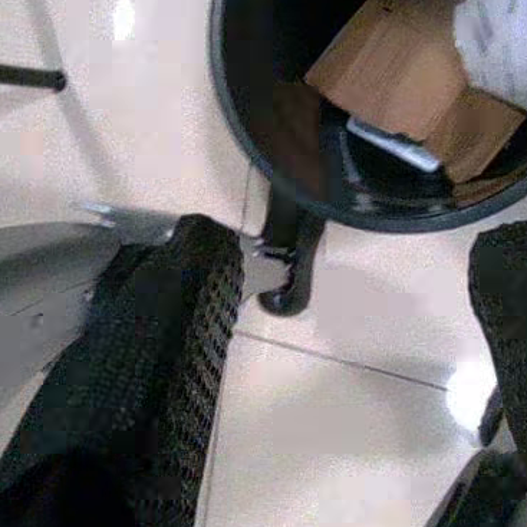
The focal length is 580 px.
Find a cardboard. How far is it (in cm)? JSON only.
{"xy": [391, 68], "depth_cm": 54.8}
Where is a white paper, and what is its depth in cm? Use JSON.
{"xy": [501, 25], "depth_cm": 47.4}
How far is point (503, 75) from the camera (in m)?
0.49
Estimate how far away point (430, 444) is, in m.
0.62
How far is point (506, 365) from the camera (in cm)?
8.5
